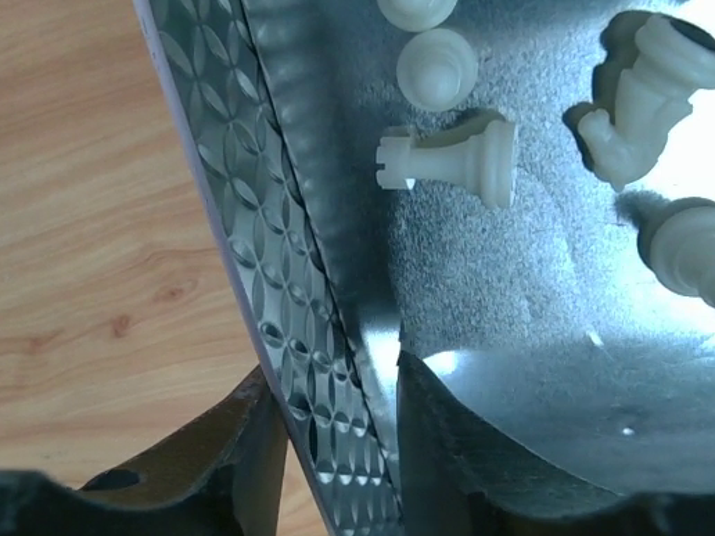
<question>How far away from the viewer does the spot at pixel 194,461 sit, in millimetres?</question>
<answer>79 millimetres.</answer>
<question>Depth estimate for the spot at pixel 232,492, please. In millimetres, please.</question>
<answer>67 millimetres.</answer>
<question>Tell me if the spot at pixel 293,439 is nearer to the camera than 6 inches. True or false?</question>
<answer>True.</answer>
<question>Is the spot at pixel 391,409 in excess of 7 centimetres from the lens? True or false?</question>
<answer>True.</answer>
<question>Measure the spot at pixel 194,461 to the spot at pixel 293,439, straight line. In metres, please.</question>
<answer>0.038 metres.</answer>
